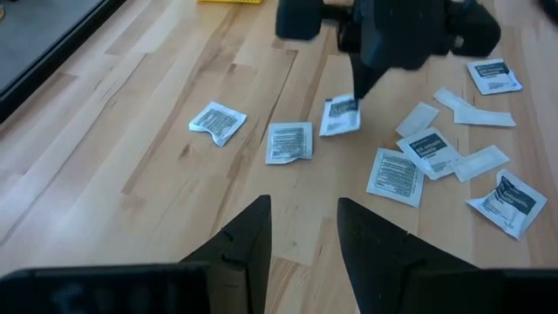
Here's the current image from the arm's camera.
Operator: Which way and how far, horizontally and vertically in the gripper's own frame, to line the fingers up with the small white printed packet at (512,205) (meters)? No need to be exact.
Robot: The gripper should go 0.20 meters right and 0.07 meters down.
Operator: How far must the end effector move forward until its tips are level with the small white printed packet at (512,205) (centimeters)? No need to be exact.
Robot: Approx. 13 centimeters.
